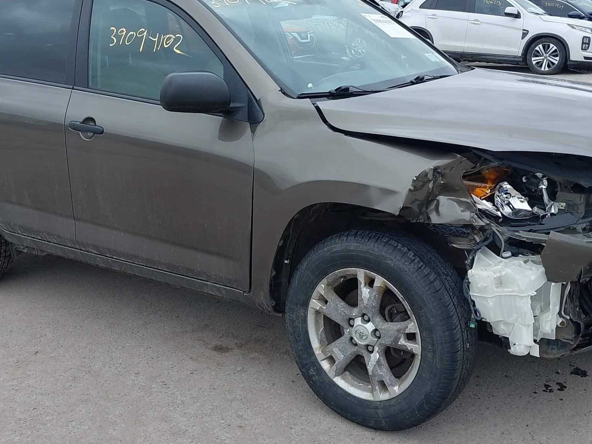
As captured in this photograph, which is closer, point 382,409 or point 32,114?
point 382,409

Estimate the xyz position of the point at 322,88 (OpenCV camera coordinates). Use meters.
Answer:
(0.12, -0.61, 3.72)

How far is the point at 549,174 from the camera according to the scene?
3.12 metres

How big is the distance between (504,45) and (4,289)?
505 inches

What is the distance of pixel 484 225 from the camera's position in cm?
308

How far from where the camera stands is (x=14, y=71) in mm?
4588

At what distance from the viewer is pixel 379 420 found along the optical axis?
3412 millimetres

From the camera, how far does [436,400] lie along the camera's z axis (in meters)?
3.25

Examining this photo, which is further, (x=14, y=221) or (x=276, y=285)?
(x=14, y=221)

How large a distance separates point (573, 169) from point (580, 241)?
13.7 inches

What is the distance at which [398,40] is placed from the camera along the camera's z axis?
15.0ft

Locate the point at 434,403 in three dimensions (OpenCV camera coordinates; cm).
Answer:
(55, 71, 326)

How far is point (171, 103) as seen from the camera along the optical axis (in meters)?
3.44

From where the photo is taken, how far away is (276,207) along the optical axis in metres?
3.51

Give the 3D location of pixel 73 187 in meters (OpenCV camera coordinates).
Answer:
(-1.18, -0.18, 4.30)

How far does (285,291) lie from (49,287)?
2133mm

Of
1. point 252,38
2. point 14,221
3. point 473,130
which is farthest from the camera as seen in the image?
point 14,221

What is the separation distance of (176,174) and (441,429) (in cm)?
164

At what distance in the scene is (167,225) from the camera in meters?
3.94

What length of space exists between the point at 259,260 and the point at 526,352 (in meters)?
1.21

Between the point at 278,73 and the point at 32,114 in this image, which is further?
the point at 32,114

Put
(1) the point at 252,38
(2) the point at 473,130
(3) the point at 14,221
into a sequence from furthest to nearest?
(3) the point at 14,221 > (1) the point at 252,38 > (2) the point at 473,130

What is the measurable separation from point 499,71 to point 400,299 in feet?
6.13
